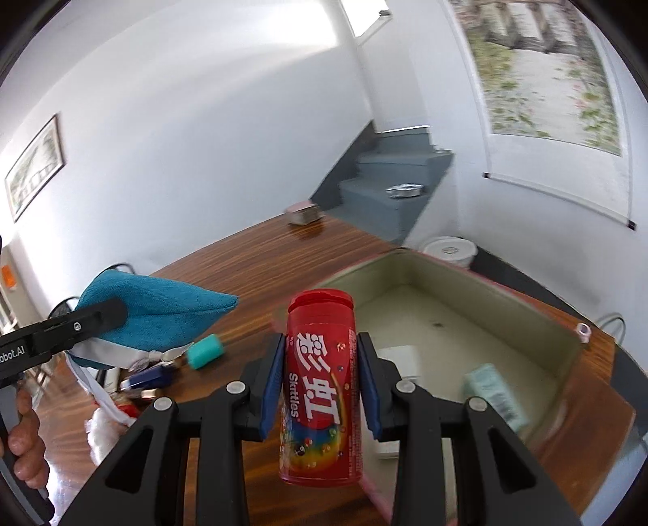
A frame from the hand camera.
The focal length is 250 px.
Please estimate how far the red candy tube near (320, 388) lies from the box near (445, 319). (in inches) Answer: 8.0
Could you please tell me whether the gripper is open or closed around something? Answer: The gripper is closed around a red tube.
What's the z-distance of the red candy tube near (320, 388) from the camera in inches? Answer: 3.6
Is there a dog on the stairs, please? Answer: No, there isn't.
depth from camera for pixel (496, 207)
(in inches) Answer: 38.1
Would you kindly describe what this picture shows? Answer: A black gripper holds a red tube of mini candies above a wooden surface with a shallow box and assorted small items, with a blue-grey staircase and white walls behind.
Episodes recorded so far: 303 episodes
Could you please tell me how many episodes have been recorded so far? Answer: 303 episodes
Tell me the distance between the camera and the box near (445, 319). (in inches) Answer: 9.5
